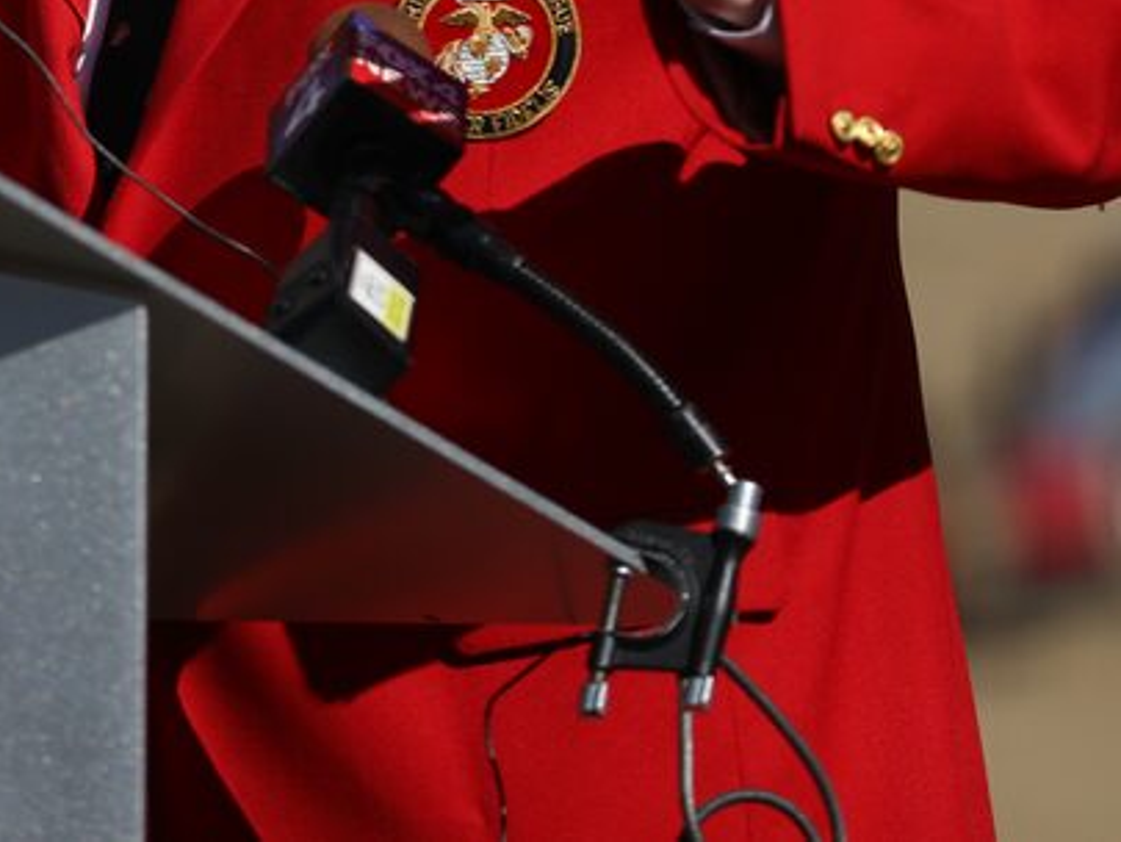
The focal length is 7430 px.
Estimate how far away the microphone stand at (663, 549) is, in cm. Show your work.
Edges: (413, 196), (606, 706)
Physical size: about 28.5 cm
Apparent size = sqrt((606 - 413)^2 + (706 - 196)^2) = 545 px
Depth = focal length * physical size / apparent size = 7430 * 28.5 / 545 = 388.5 cm
